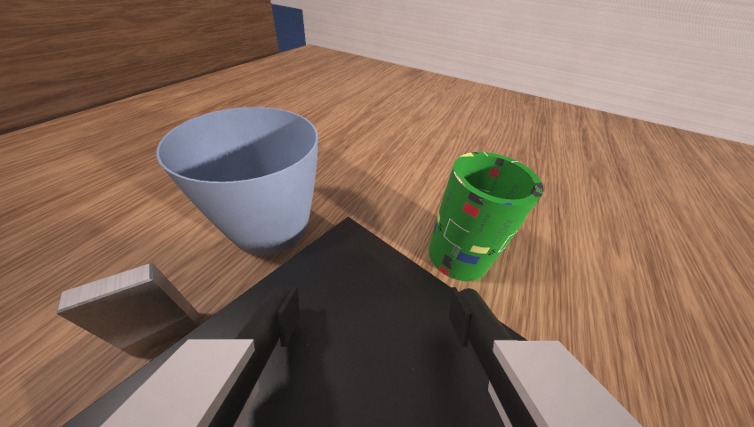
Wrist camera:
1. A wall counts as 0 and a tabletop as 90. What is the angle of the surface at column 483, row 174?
0 deg
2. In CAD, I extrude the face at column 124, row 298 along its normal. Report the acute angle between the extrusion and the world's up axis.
90 deg
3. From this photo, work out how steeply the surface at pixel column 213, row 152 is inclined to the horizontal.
80 deg
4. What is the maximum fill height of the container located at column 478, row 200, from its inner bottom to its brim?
7.1 cm
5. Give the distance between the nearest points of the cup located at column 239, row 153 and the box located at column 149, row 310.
3.5 cm
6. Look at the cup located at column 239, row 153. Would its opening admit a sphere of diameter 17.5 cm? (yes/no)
No
